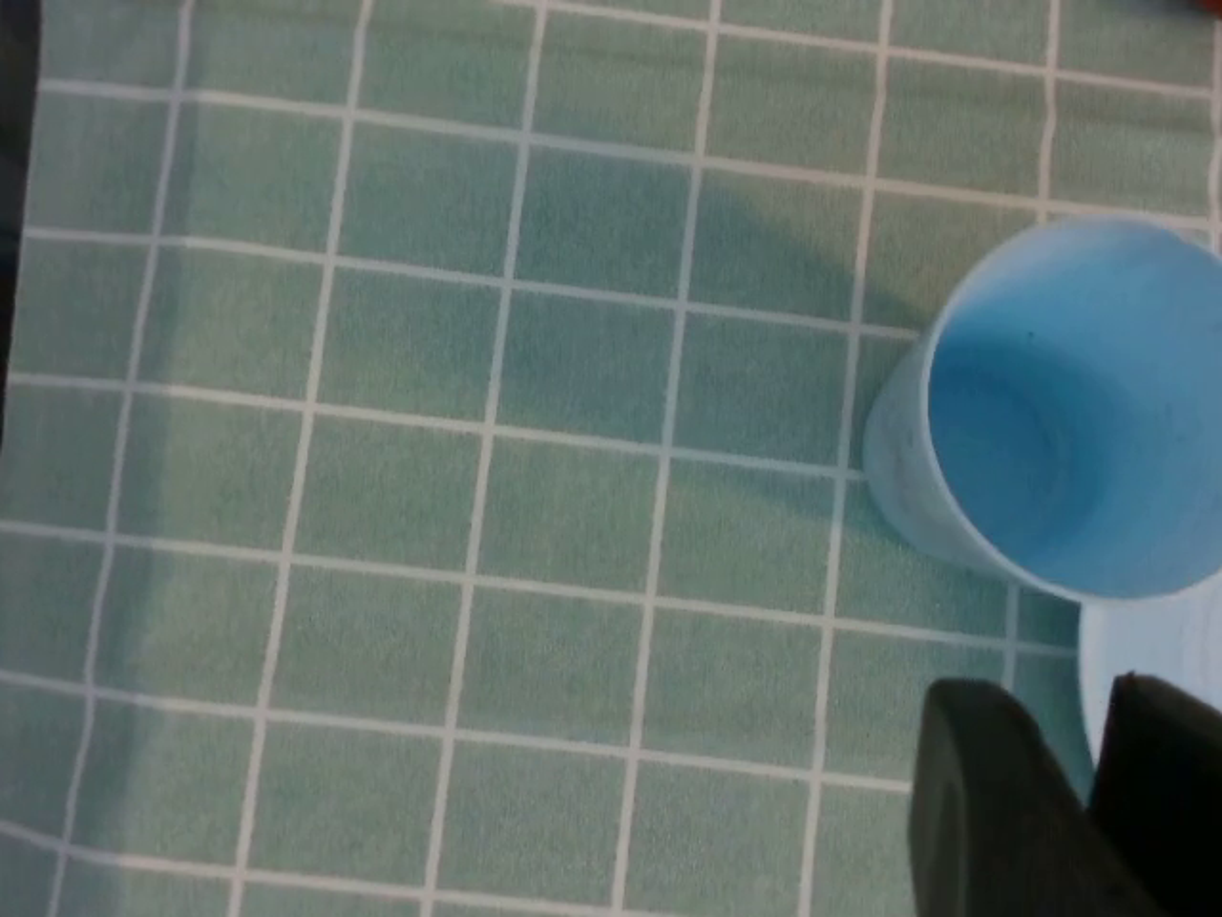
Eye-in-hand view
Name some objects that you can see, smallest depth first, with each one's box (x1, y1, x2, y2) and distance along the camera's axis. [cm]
white plate: [1079, 577, 1222, 762]; 33.2 cm
green checkered tablecloth: [0, 0, 1222, 917]; 33.8 cm
light blue cup: [863, 220, 1222, 602]; 34.0 cm

